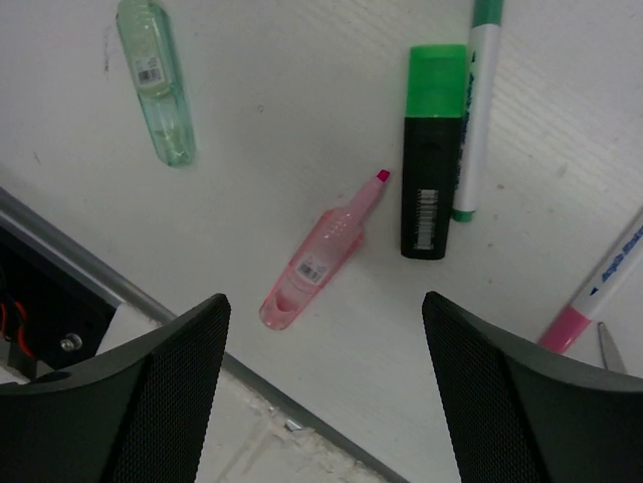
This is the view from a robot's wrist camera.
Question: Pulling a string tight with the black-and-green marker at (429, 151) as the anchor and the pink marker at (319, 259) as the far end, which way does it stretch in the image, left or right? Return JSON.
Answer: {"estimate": "left"}

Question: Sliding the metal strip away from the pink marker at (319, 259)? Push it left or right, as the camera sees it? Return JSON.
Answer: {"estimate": "left"}

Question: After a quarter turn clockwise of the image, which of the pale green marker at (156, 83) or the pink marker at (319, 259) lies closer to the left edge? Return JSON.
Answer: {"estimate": "the pink marker"}

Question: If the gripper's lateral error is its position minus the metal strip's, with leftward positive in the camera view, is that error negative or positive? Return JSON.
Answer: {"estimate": "negative"}

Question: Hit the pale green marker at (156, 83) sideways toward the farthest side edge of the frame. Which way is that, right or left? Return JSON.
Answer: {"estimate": "right"}

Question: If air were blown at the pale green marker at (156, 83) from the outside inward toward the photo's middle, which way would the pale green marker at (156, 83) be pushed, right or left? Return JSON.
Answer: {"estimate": "right"}

